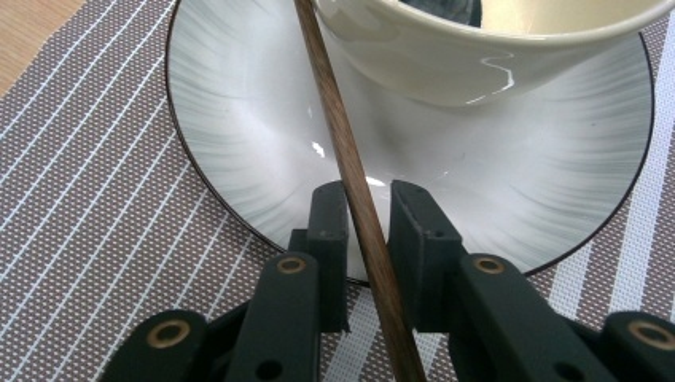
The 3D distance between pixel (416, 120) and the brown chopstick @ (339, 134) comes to 5.7 cm.
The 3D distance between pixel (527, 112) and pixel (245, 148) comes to 11.8 cm.
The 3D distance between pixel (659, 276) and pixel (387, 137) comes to 12.1 cm.
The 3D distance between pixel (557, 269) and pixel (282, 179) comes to 11.4 cm.
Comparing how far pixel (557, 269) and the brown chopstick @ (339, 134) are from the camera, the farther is pixel (557, 269).
